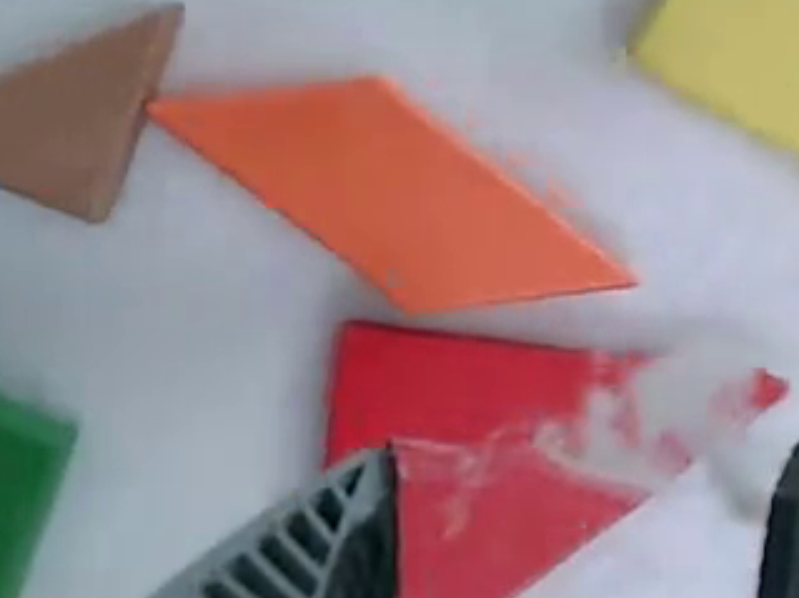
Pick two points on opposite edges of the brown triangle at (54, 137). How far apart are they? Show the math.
Physical size ≈ 2.5 cm
Edge pixels: (24, 63), (89, 221)
Size in the image = √((89 − 24)² + (221 − 63)²) = 171 px
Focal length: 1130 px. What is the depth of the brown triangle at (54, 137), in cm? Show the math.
Depth = focal length × physical size ÷ size in the image = 1130 × 2.5 ÷ 171 = 16.5 cm
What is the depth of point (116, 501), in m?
0.180
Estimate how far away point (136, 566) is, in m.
0.181
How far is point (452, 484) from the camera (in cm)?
17.3
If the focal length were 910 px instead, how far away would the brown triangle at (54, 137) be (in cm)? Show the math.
Depth = focal length × physical size ÷ size in the image = 910 × 2.5 ÷ 171 = 13.3 cm
